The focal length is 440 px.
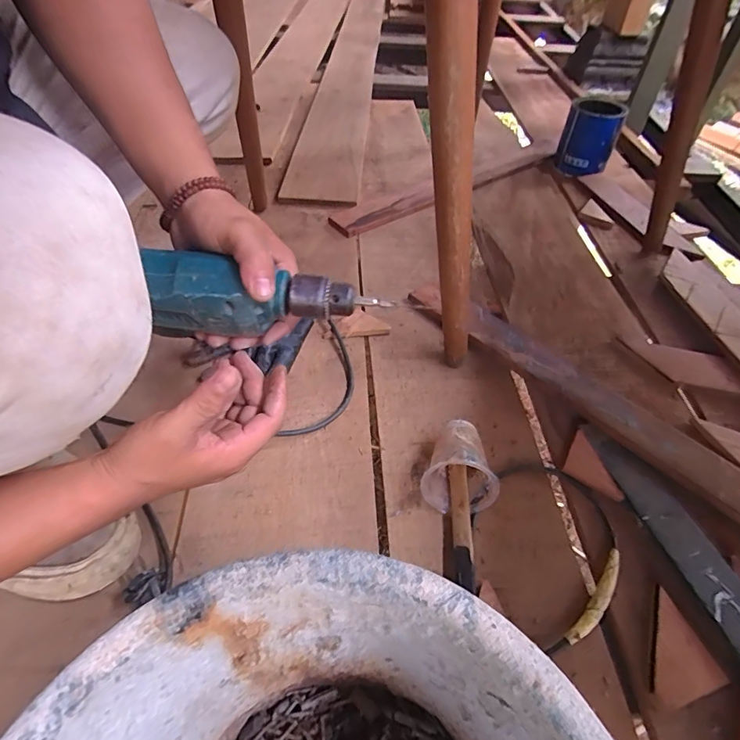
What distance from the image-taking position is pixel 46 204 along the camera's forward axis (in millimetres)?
158

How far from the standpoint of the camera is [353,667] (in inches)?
11.70

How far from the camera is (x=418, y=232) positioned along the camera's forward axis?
787mm

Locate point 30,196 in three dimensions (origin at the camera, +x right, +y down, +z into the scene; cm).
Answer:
(-11.8, -6.0, 15.5)

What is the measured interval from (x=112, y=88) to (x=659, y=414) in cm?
61.4

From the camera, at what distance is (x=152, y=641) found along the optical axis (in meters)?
0.200

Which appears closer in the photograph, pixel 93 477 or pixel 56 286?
pixel 56 286

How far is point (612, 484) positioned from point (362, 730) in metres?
0.323

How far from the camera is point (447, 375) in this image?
57.2 centimetres

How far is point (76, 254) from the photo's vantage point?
0.546 ft

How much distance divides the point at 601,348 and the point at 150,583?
588 millimetres

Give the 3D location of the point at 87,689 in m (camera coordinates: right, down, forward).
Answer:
(-0.119, 0.134, 0.187)

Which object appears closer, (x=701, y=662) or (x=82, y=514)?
(x=82, y=514)

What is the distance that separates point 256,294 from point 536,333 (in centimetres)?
43.9

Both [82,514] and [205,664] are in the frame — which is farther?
[82,514]

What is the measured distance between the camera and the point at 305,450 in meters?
0.497

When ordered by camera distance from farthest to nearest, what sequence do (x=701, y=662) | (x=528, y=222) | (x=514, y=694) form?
(x=528, y=222), (x=701, y=662), (x=514, y=694)

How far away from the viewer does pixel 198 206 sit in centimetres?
33.1

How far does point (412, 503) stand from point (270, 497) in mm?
147

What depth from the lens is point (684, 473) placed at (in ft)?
1.502

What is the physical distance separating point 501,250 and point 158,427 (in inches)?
25.86

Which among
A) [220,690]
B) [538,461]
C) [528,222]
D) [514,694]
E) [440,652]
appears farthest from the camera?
[528,222]

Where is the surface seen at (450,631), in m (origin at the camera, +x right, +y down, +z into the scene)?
(0.037, 0.121, 0.206)
